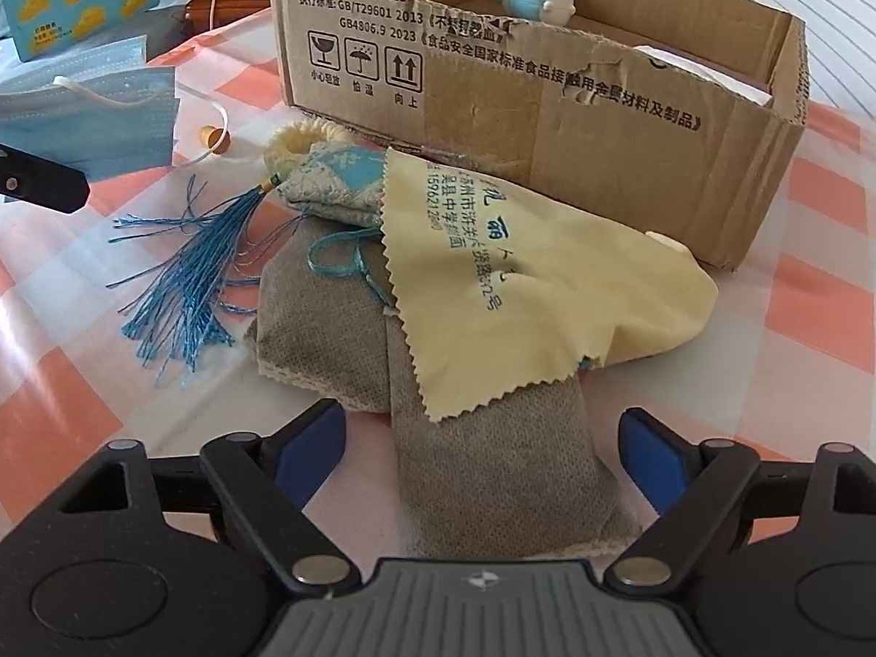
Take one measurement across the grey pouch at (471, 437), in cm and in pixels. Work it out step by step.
Real size: about 5.3 cm
Edges: (394, 442), (589, 431)
Size in the image = sqrt((589 - 394)^2 + (442 - 431)^2) = 195 px
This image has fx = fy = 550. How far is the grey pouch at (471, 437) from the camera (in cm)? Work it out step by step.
Distance from the camera = focal length * real size / size in the image = 550 * 5.3 / 195 = 14.9 cm
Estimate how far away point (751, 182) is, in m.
0.18
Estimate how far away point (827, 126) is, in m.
0.34
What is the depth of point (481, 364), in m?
0.15
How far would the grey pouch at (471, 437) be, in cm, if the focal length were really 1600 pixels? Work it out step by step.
Distance from the camera = focal length * real size / size in the image = 1600 * 5.3 / 195 = 43.5 cm
